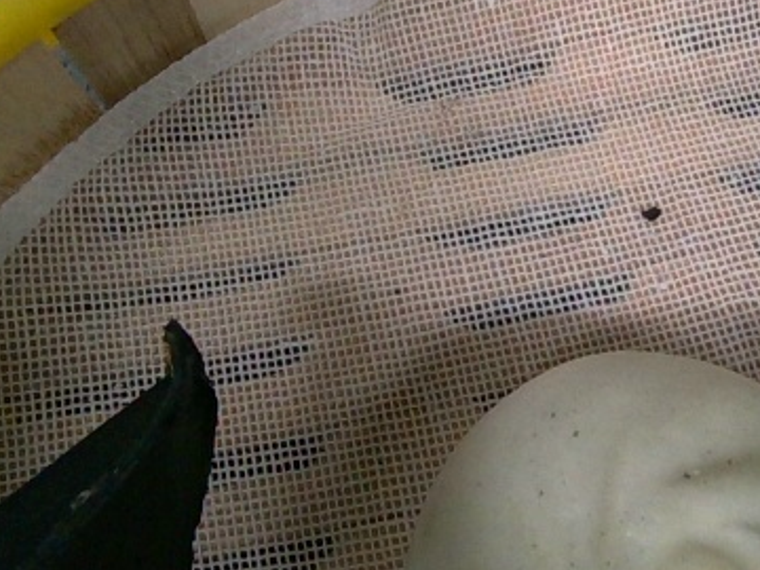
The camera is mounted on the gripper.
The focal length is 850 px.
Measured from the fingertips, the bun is 0.025 m away.
